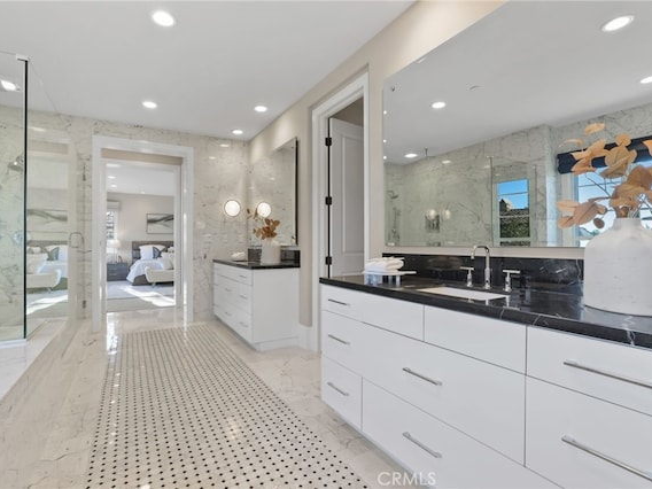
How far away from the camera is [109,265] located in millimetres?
8135

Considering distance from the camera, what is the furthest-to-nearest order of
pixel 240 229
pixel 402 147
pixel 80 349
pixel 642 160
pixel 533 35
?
pixel 240 229
pixel 80 349
pixel 402 147
pixel 533 35
pixel 642 160

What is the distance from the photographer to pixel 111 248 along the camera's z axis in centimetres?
886

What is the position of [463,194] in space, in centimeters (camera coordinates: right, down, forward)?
(80, -30, 198)

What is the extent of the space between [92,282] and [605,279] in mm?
4773

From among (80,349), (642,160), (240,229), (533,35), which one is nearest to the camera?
(642,160)

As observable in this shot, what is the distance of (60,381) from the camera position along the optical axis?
2.14m

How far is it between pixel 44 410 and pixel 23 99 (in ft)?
8.16

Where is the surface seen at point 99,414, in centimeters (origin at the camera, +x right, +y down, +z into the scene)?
(-144, 108, 200)

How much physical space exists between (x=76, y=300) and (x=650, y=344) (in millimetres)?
4711

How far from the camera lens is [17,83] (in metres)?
2.59

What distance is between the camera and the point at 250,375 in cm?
266

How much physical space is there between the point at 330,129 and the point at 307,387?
2.38 meters

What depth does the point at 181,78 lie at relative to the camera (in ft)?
9.89

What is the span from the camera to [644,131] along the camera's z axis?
132 cm

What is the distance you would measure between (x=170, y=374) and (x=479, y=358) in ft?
8.01

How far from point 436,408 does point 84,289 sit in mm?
4301

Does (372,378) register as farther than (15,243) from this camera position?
No

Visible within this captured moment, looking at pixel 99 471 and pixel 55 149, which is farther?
pixel 55 149

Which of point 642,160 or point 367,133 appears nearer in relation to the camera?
point 642,160

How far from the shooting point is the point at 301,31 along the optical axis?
7.78 feet

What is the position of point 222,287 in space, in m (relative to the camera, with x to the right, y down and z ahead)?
(-1.34, 0.55, 4.14)

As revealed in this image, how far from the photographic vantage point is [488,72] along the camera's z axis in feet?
5.82
